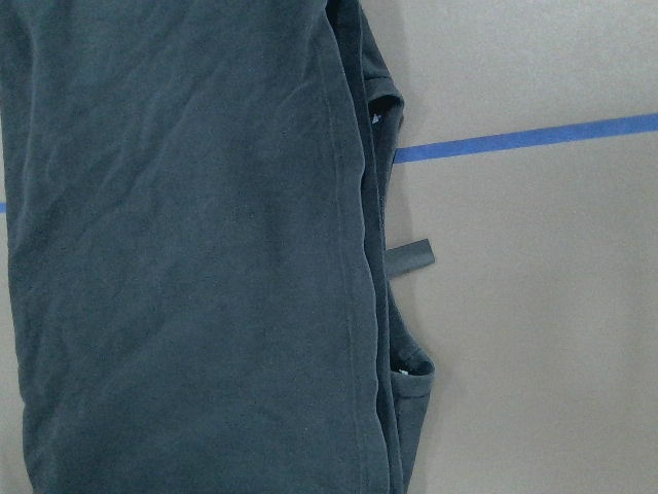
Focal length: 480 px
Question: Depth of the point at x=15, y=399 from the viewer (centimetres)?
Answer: 43.0 cm

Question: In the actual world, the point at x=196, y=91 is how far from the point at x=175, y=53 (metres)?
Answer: 0.039 m

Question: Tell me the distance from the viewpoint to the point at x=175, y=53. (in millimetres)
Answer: 375 mm

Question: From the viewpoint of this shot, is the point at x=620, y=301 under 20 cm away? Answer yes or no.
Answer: no

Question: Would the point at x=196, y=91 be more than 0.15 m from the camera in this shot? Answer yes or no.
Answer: yes

